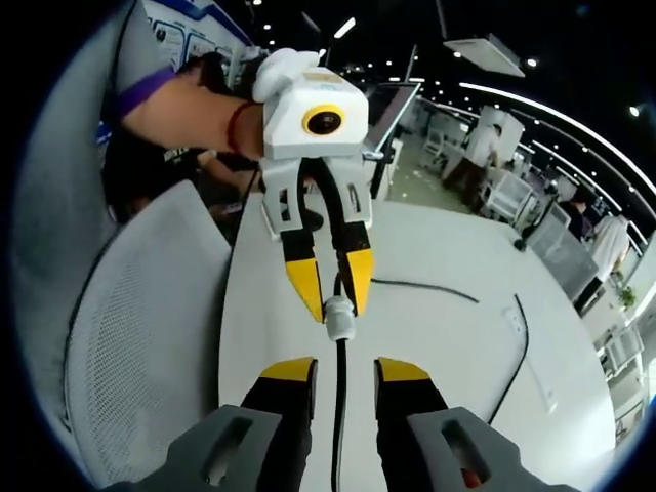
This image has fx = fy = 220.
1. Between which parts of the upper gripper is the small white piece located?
Between its yellow fingertips
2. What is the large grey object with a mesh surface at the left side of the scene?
A chair
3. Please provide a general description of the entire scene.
Two grippers with yellow and black fingers face each other over a white table, and the upper one, held by a person, grips a small white piece with a black cable running through it. Further black cables lie on the tabletop, and a grey mesh chair stands to the left. Behind them is a brightly lit office with several people and desks.
4. When you look at this picture and think about how far things are from the camera, which would you say is nearer, the point at (338, 317) or pixel (182, 369)?
It's the point at (338, 317).
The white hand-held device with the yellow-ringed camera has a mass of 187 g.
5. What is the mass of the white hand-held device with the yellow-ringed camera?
187 g
6. What is the range offset of pixel (514, 176) behind pixel (248, 179)?
It's 96.1 centimetres farther away.
